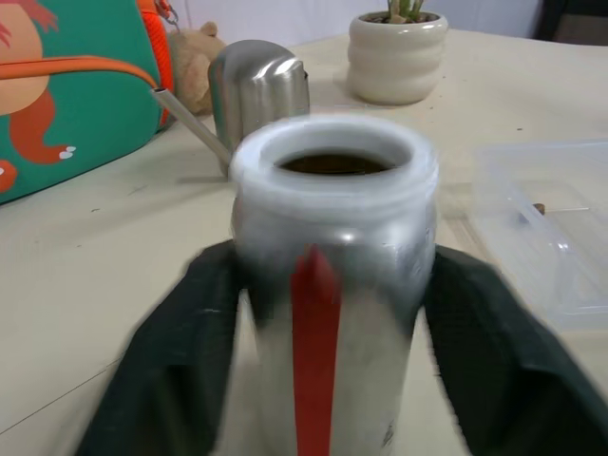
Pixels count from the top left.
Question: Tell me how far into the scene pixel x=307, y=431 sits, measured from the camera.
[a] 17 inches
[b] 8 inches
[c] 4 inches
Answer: c

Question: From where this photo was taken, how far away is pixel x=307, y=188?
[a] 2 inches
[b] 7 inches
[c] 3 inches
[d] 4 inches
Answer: c

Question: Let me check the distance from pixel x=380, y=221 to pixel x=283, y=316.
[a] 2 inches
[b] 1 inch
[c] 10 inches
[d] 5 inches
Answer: b

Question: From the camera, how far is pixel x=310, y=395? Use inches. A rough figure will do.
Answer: 3 inches

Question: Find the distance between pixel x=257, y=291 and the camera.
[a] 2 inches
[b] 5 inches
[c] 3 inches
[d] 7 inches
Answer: c

